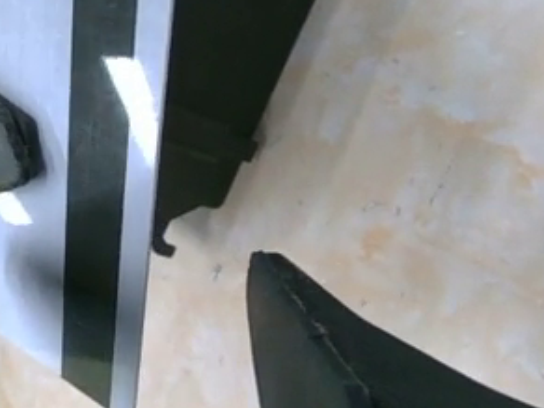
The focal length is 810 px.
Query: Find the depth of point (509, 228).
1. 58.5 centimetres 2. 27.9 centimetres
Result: 2.
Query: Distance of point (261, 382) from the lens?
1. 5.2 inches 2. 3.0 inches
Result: 1.
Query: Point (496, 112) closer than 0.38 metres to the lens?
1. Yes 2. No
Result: 1.
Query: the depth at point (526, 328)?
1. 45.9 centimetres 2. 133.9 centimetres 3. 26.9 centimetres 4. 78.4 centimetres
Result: 3.
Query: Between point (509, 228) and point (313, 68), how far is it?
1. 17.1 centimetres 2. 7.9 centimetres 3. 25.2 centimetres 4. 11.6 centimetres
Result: 4.
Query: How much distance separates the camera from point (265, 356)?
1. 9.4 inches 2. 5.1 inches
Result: 2.
